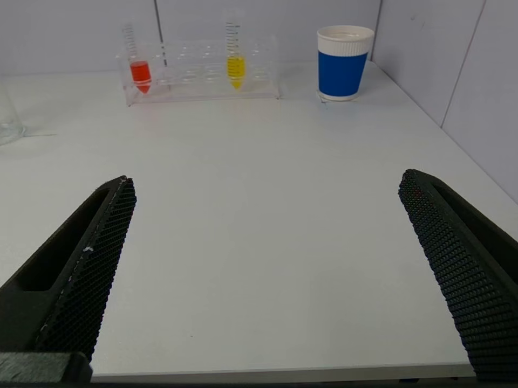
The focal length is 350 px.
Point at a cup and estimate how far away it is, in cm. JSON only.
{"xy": [344, 41], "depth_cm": 46.1}
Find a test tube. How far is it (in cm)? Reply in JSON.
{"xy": [141, 73], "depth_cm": 52.7}
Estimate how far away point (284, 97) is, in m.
0.540
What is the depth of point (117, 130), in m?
0.476
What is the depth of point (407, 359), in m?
0.213
